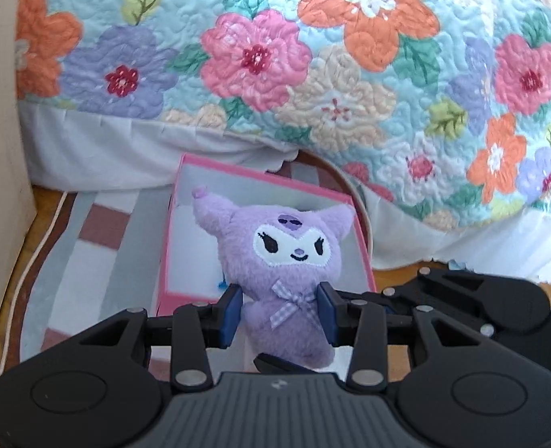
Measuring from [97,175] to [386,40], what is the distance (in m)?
0.438

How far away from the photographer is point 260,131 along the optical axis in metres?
0.462

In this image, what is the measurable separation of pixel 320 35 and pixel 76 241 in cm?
42.6

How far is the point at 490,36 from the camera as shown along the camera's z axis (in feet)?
0.834

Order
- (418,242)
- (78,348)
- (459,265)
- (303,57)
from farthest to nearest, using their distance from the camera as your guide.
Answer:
(459,265)
(418,242)
(303,57)
(78,348)

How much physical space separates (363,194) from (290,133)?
0.549 feet

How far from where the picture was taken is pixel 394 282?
61.5 cm

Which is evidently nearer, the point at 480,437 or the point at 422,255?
the point at 480,437

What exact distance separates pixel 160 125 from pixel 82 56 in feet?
0.544

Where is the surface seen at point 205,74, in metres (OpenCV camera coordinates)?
(-0.101, -0.216, 0.387)

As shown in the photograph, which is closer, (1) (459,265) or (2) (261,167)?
(2) (261,167)

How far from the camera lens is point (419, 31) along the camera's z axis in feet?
0.906

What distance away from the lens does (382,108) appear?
36.4cm

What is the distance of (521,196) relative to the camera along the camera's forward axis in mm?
421

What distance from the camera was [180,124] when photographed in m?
0.420

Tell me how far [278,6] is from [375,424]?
42.0 centimetres

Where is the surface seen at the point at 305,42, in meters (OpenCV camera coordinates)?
(0.037, -0.229, 0.328)

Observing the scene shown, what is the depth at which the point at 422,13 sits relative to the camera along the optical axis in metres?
0.259

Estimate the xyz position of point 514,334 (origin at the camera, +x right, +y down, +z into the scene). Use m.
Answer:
(0.120, 0.056, 0.107)

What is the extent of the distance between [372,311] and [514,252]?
0.717 meters

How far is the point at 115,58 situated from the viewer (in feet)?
0.961

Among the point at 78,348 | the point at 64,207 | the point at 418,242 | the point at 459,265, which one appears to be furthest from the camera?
the point at 459,265

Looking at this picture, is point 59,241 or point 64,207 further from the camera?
point 64,207
